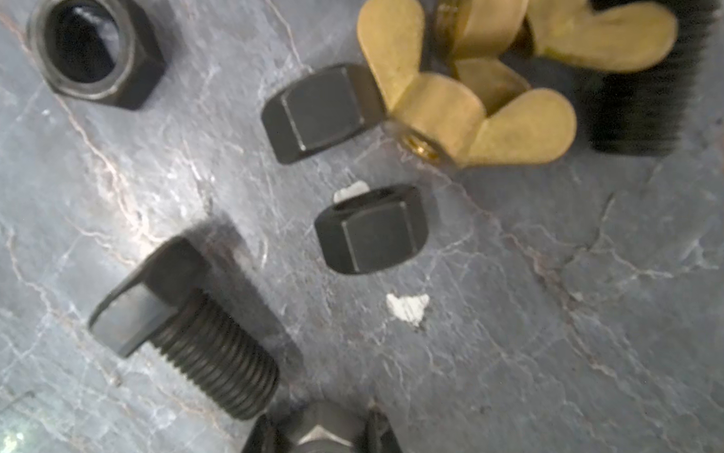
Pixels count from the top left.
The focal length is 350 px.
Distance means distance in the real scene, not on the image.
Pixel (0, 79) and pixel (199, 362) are 73 mm apart.
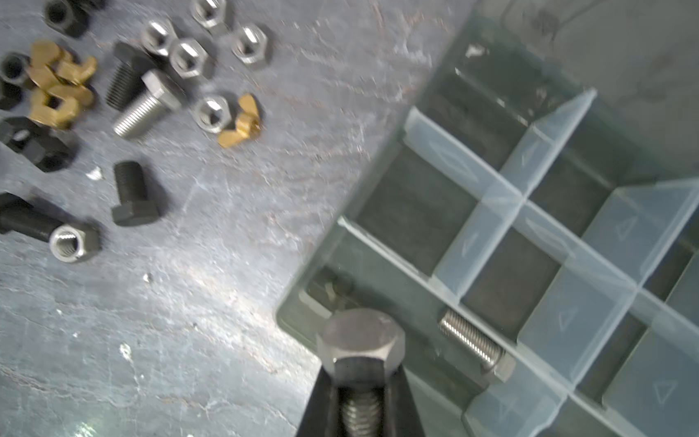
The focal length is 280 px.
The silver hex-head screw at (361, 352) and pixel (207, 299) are 172 mm apart.
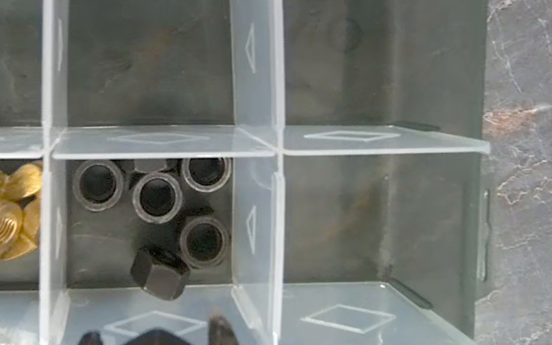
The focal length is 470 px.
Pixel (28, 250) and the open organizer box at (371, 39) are 168 mm apart.
